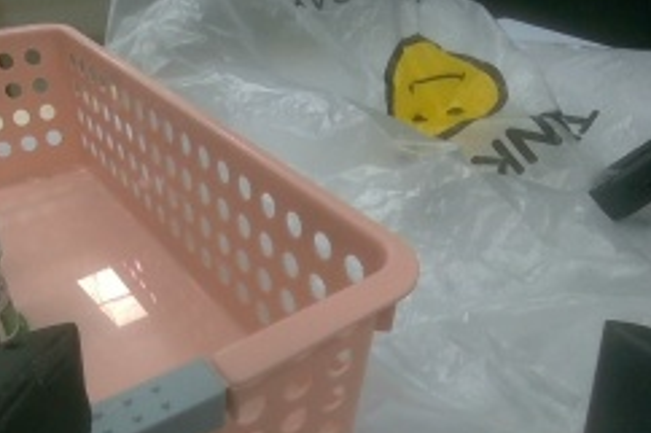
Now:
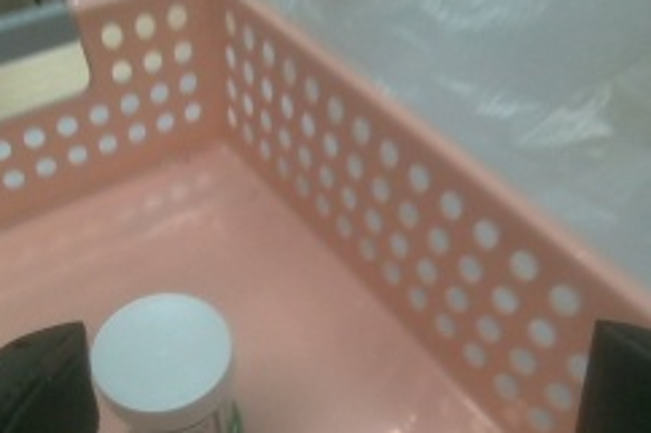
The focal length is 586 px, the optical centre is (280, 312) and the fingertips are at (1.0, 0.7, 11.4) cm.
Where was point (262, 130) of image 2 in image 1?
[108, 150]
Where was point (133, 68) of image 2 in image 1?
out of view
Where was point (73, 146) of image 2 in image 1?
out of view
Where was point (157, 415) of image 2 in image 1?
out of view
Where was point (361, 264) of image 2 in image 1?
[172, 240]
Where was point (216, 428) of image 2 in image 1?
out of view
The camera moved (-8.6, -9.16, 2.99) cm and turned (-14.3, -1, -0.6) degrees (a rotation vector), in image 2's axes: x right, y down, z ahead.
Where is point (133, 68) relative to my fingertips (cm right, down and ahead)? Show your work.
In image 1: out of view, so can't triangulate
Depth ≈ 25.5 cm
Right of the camera = (x - centre x) × depth / focal length = (133 - 280) × 25.5 / 586 = -6.4 cm
Down from the camera = (y - centre y) × depth / focal length = (68 - 312) × 25.5 / 586 = -10.6 cm
From the fingertips = (right, down, depth) - fingertips = (-6.4, -10.6, 25.5) - (1.0, 0.7, 11.4) = (-7.4, -11.3, 14.1) cm
Between the fingers? no
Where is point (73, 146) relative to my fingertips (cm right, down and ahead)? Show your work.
In image 1: out of view, so can't triangulate
Depth ≈ 26.3 cm
Right of the camera = (x - centre x) × depth / focal length = (73 - 280) × 26.3 / 586 = -9.3 cm
Down from the camera = (y - centre y) × depth / focal length = (146 - 312) × 26.3 / 586 = -7.5 cm
From the fingertips = (right, down, depth) - fingertips = (-9.3, -7.5, 26.3) - (1.0, 0.7, 11.4) = (-10.3, -8.2, 14.9) cm
Between the fingers? no
